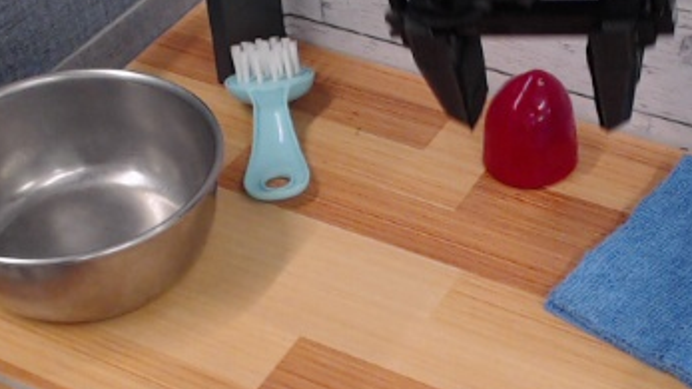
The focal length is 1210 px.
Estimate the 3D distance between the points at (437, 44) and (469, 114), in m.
0.04
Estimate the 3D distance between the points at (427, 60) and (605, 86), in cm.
6.3
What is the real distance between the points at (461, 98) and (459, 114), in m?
0.01
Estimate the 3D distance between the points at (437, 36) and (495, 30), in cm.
2.1
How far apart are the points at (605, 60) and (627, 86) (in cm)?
1.4
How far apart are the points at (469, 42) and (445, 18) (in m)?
0.03
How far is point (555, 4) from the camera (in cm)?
41.4
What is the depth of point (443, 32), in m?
0.42
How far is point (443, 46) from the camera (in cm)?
42.2
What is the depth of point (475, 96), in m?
0.46
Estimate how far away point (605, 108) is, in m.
0.43
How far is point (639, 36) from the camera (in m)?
0.41
